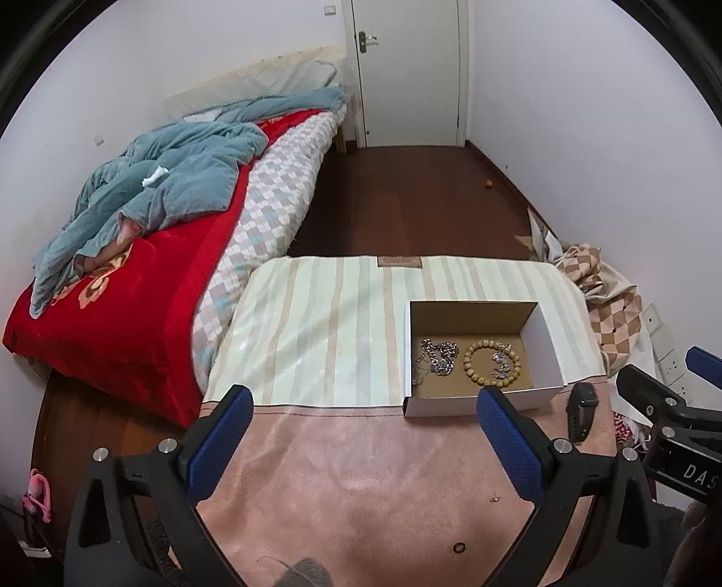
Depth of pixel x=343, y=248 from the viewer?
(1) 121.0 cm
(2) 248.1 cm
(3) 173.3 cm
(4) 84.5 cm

1

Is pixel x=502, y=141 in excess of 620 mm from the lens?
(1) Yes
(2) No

1

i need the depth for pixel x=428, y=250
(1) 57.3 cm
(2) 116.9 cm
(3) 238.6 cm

2

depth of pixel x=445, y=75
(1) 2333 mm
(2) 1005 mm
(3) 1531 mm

3

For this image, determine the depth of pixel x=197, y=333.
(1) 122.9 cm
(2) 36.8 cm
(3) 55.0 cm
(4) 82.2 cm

2

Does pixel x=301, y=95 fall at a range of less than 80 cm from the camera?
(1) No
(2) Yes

1

